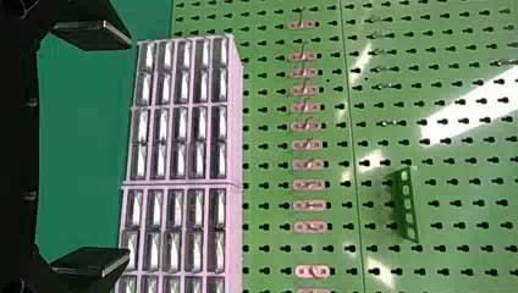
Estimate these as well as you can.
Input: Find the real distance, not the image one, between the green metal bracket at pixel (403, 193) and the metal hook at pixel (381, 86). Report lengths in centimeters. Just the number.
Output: 28.1
